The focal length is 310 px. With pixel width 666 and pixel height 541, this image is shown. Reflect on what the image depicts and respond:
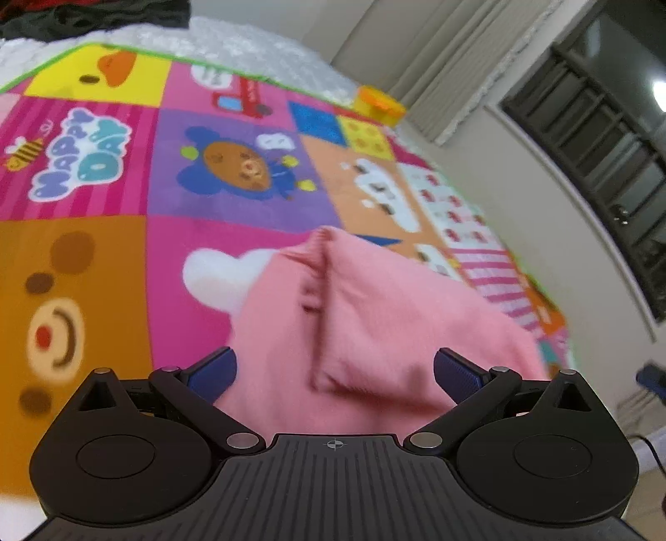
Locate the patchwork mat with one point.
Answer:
(233, 125)

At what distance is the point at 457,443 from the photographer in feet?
0.198

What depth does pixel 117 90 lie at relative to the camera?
0.860ft

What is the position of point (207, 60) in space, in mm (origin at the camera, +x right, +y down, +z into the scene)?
(-242, -414, 458)

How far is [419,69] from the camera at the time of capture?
133.2 cm

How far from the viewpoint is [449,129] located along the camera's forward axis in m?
1.347

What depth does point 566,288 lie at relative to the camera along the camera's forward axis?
3.828 feet

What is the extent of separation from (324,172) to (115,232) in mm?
258

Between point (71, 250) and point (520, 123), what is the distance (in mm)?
1660

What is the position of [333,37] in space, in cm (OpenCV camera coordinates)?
(-0.1, -103.8, 107.1)

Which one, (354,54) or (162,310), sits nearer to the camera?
(162,310)

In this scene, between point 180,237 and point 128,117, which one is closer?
point 180,237

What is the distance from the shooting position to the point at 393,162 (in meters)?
0.508

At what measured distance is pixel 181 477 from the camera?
46 millimetres

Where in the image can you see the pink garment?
[375,325]

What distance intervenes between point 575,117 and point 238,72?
1570mm

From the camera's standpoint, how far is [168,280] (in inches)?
7.36

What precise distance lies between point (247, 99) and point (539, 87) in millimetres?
1545

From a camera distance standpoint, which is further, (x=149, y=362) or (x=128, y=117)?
(x=128, y=117)
